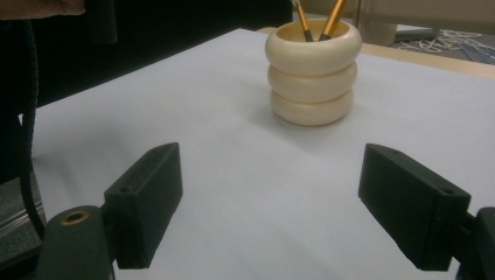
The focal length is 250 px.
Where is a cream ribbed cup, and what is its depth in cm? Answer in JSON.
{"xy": [313, 67], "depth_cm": 24.9}
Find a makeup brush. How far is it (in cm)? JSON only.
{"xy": [335, 13], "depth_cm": 27.7}
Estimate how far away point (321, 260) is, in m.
0.18
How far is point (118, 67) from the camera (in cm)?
60.1
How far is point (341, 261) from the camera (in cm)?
17.9
